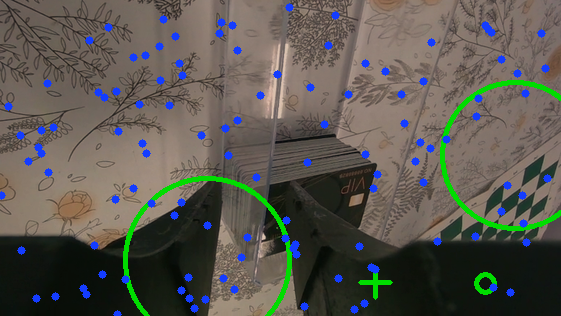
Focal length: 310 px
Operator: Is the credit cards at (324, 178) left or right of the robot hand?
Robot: Right.
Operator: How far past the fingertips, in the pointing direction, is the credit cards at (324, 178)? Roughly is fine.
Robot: 19 millimeters.
